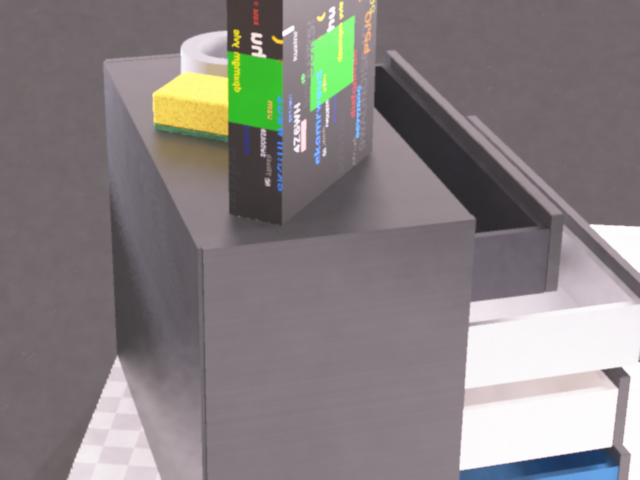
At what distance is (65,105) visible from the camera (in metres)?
4.51

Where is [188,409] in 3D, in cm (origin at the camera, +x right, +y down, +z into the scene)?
(-12.1, 15.6, 144.3)

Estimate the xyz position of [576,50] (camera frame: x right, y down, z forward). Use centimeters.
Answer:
(82.4, -60.8, 502.2)

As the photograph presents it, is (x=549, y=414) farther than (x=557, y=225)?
Yes

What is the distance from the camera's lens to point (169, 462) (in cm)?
158.8

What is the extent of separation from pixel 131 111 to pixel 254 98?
0.31 m

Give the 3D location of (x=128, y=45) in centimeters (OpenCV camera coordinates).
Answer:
(-61.2, -62.2, 499.9)

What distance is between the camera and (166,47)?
196.33 inches

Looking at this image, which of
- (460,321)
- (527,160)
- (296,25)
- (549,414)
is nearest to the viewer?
(296,25)

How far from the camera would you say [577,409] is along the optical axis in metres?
1.51

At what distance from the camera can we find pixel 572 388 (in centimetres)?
160.3

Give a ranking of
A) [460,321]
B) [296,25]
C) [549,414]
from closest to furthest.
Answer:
1. [296,25]
2. [460,321]
3. [549,414]

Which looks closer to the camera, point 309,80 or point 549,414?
point 309,80

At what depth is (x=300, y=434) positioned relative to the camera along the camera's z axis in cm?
141.5

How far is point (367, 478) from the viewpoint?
1458mm

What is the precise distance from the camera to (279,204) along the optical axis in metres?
1.34

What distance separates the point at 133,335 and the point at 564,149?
2692 millimetres

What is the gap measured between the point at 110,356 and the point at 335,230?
193.1 cm

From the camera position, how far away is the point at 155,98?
153.6 centimetres

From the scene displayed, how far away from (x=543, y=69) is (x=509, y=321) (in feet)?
11.47

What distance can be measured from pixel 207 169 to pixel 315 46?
18.8 cm

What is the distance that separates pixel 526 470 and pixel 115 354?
1681 mm
